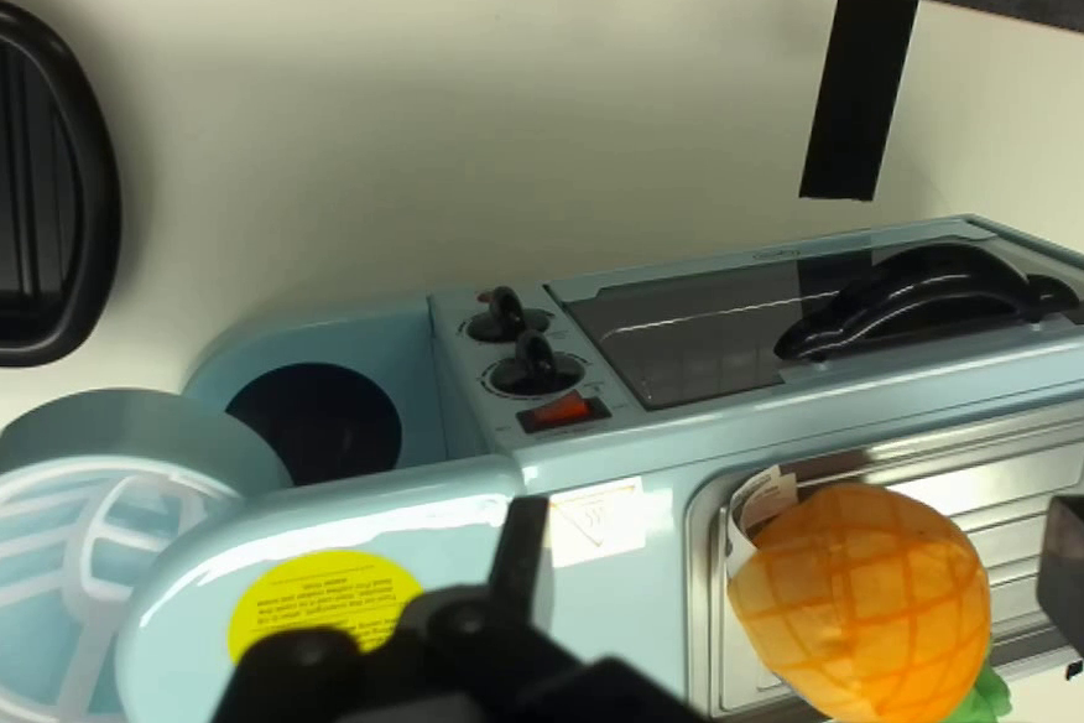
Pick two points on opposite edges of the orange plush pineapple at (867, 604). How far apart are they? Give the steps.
True span: about 9.3 cm
Edges: (726, 587), (991, 619)
Span in pixels = sqrt((991 - 726)^2 + (619 - 587)^2) = 267 px
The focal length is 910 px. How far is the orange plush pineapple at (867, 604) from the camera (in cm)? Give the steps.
Distance = focal length * true span / span in pixels = 910 * 9.3 / 267 = 31.7 cm
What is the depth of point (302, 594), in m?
0.29
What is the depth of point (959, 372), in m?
0.34
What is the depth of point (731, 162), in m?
0.50
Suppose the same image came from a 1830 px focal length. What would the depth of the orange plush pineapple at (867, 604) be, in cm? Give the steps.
Distance = focal length * true span / span in pixels = 1830 * 9.3 / 267 = 63.7 cm
